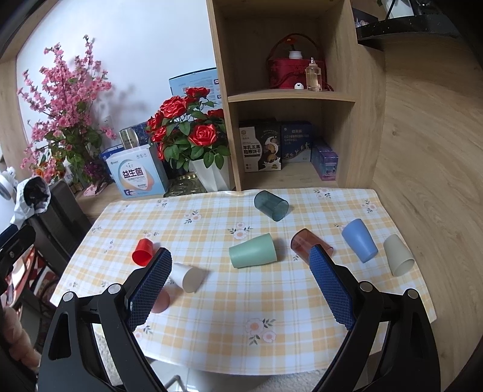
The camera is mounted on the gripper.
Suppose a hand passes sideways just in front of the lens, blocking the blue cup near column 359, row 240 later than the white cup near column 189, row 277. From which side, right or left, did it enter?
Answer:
left
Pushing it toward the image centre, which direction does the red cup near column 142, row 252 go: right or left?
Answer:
right
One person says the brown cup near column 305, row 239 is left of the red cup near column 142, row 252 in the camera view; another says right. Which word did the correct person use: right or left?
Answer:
right
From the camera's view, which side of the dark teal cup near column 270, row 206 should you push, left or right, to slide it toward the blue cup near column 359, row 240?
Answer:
left
